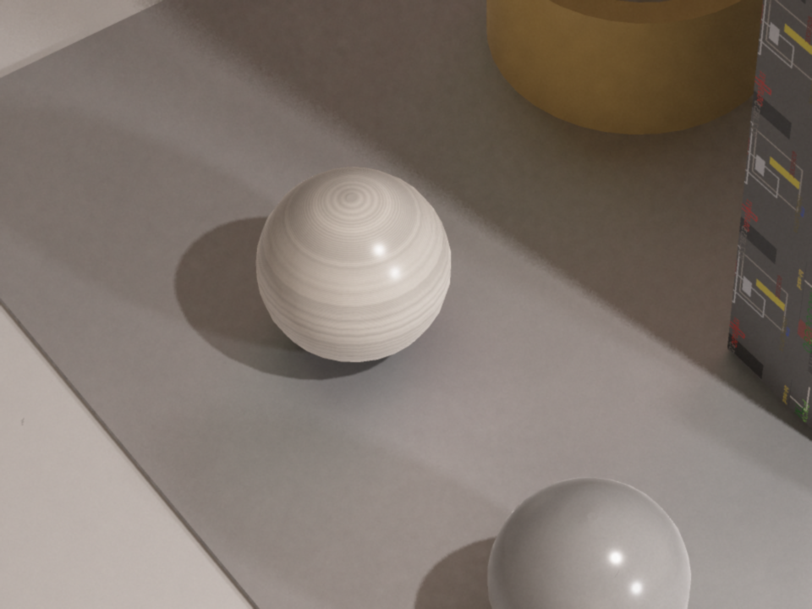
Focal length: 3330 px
Looking through the camera, point column 704, row 2 is about 1010 mm away.
From the look of it, point column 329, row 177 is 955 mm from the camera.
Looking through the camera, the ball @ column 353, row 264 is about 938 mm away.
From the lens, point column 365, row 353 is about 956 mm away.
